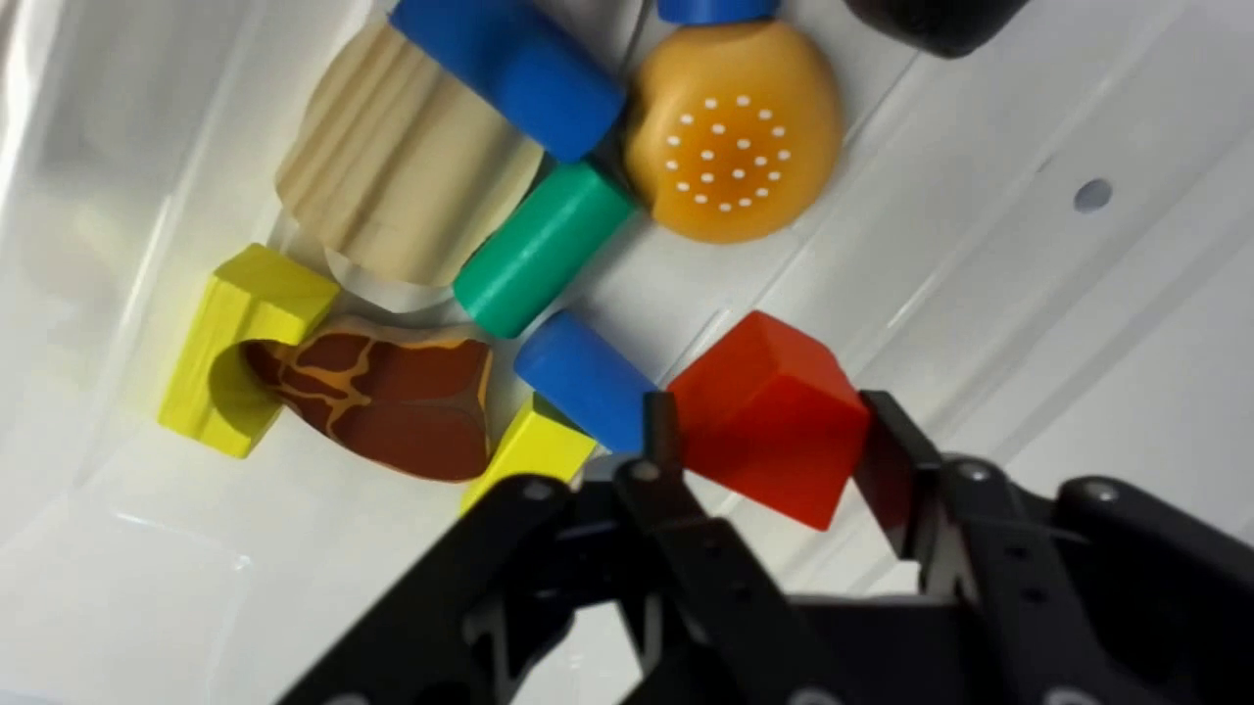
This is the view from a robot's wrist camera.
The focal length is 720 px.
Prompt: If a card slides sideways across the lens and the red wedge-shaped block at [772, 412] is still visible after the green cylindrical block at [529, 260] is hidden, which side did the card come from, left or right?
Response: left

Prompt: A list of the two items meant to run from right to left was accidentally written left to right. Which item heads that mistaken list, the green cylindrical block at [529, 260] or the red wedge-shaped block at [772, 412]?
Response: the green cylindrical block

